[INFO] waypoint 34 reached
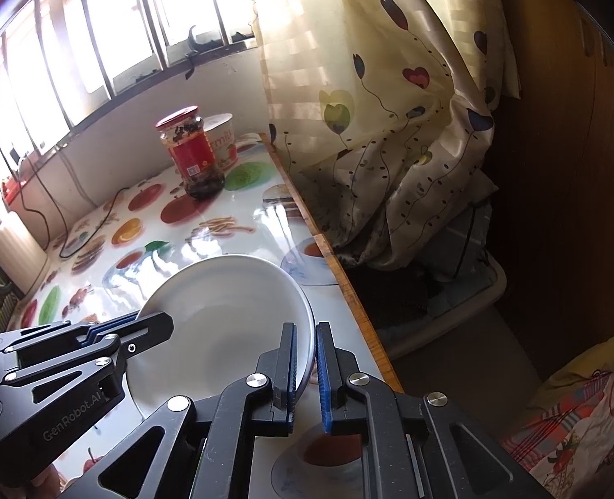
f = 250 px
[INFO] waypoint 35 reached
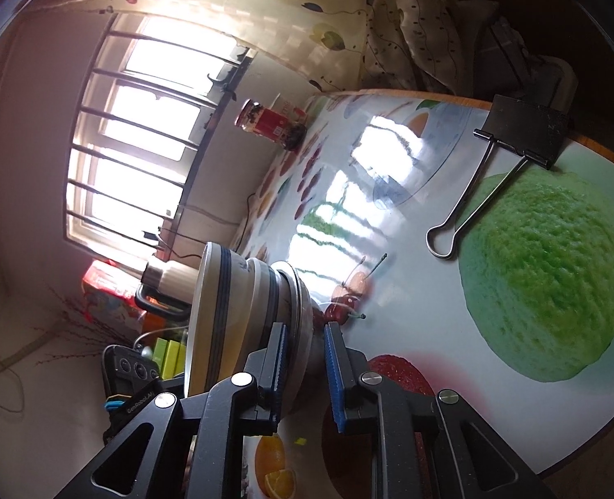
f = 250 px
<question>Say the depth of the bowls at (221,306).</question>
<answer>114 millimetres</answer>
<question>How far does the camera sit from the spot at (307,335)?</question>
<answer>121 millimetres</answer>
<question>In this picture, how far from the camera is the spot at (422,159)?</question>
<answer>140 millimetres</answer>
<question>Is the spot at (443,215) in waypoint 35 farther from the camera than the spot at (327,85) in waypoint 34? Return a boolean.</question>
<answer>False</answer>
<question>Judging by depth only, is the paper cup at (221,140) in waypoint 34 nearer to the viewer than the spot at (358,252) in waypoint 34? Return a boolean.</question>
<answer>True</answer>
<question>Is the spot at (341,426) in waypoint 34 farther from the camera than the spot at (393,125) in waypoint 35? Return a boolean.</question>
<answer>False</answer>
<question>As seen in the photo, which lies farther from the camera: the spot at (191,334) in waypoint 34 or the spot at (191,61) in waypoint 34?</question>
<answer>The spot at (191,61) in waypoint 34</answer>
